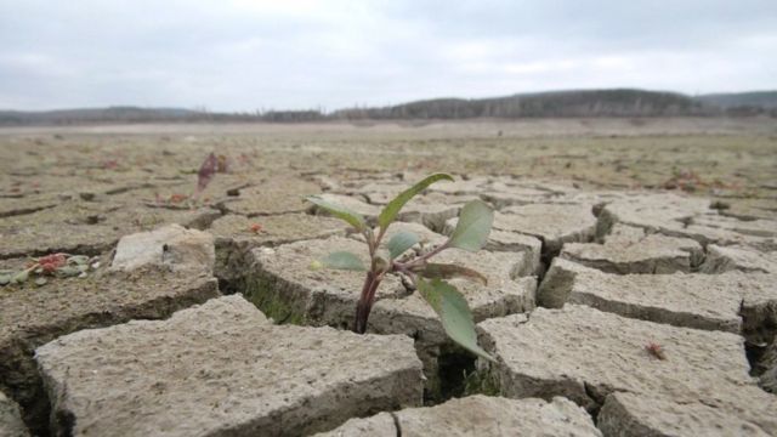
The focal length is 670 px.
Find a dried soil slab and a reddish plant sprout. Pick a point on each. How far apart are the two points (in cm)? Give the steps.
Dried soil slab: pixel (619, 361), depth ≈ 30.9 cm
Reddish plant sprout: pixel (413, 261), depth ≈ 31.6 cm
Difference across the image ≈ 10.5 cm
Depth difference = 31.6 − 30.9 = 0.7 cm
Distance = √(difference across the image² + depth difference²) = √(10.5² + 0.7²) = 10.5 cm
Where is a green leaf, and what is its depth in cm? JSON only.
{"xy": [452, 313], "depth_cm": 28.3}
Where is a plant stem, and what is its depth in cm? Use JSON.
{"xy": [366, 302], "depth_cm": 33.4}
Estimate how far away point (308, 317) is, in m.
0.370
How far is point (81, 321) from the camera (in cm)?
33.1
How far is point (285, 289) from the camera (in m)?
0.395
